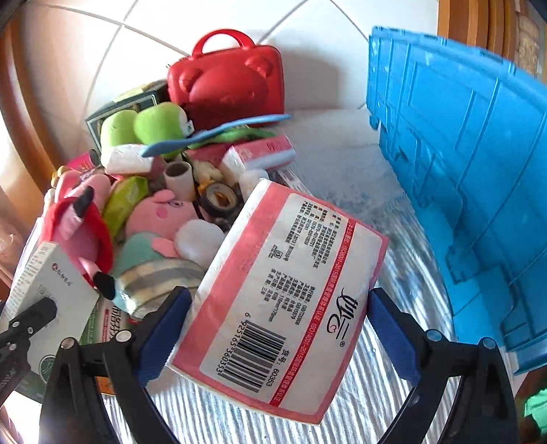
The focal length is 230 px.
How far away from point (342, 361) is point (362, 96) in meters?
0.826

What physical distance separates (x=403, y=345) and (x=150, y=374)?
0.096 m

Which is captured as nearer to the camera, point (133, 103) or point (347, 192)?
point (347, 192)

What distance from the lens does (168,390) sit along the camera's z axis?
19.6 centimetres

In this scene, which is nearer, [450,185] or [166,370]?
[450,185]

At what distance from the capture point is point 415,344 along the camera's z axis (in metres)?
0.060

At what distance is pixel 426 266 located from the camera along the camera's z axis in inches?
11.12

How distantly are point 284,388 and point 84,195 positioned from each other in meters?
0.220

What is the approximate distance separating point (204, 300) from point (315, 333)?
53 millimetres

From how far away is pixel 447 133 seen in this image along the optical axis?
0.180 metres

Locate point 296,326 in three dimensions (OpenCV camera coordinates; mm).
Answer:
(10, 46, 92)

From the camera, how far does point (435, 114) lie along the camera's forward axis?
0.194m

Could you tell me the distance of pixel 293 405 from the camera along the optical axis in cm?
7.5

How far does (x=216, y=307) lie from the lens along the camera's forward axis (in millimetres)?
93

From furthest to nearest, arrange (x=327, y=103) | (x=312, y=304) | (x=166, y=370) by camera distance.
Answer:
(x=327, y=103) → (x=166, y=370) → (x=312, y=304)

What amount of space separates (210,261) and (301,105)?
0.632 m

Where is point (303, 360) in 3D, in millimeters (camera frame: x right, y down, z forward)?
(13, 62, 86)

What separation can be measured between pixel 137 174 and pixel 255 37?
0.527 m

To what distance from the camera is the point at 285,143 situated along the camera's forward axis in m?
0.372

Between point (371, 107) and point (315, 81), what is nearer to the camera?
point (371, 107)

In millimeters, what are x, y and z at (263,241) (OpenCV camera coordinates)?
(-5, 9, 109)

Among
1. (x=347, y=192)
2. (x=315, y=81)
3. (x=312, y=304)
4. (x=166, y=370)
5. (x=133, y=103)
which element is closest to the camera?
(x=312, y=304)

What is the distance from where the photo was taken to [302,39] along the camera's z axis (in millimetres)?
505
